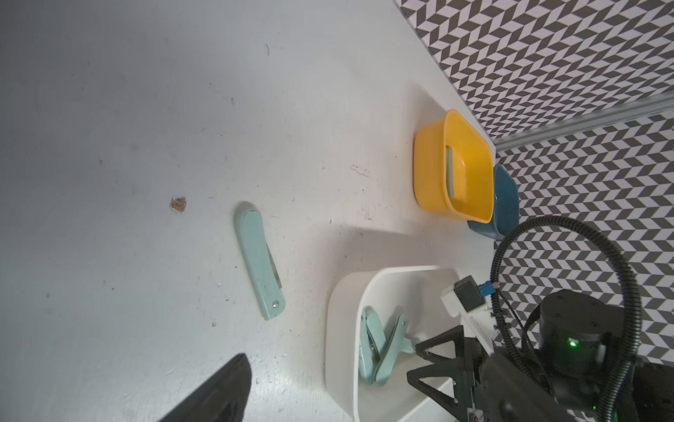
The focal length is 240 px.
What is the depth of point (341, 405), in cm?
25.2
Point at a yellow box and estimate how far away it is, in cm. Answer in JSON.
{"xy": [457, 134], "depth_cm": 47.6}
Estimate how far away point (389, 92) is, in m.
0.397
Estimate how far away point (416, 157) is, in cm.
43.2
